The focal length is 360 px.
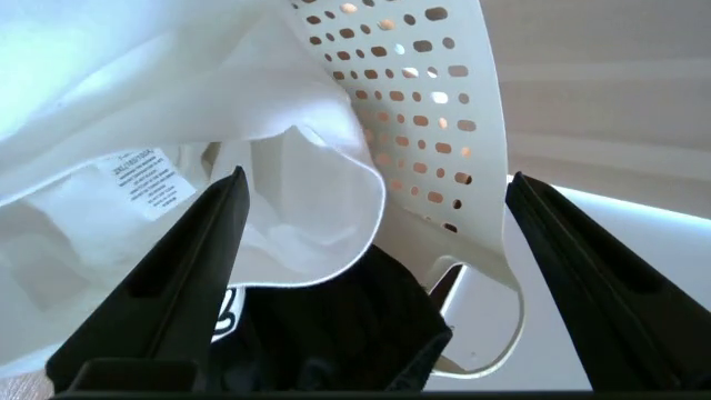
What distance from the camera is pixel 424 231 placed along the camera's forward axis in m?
0.49

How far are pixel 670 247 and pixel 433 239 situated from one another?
0.56 m

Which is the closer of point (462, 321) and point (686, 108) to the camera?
point (686, 108)

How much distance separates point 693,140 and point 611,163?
0.16 meters

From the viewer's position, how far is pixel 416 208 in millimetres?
508

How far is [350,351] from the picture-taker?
30.9 centimetres

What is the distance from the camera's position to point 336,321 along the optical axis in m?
0.32

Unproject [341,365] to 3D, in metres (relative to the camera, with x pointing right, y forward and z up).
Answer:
(-0.007, 0.302, -0.138)

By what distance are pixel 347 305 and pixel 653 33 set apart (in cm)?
49.5

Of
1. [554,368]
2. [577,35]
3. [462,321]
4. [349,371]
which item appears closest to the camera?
[349,371]

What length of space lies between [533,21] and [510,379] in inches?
27.07

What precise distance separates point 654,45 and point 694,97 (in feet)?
0.37

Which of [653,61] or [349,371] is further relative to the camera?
[653,61]

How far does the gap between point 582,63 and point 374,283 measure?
1.579 ft

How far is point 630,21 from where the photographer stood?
17.49 inches

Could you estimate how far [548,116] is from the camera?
2.309ft

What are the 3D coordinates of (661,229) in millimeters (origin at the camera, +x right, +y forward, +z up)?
(624, 720, -61)

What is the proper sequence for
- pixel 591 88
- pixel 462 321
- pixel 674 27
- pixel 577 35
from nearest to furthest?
pixel 674 27 < pixel 577 35 < pixel 591 88 < pixel 462 321

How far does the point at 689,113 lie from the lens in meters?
0.53

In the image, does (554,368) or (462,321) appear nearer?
(554,368)

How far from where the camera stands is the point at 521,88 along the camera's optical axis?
0.68 metres

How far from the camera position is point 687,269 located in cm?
67.0

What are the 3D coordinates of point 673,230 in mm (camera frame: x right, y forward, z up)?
(637, 706, -63)
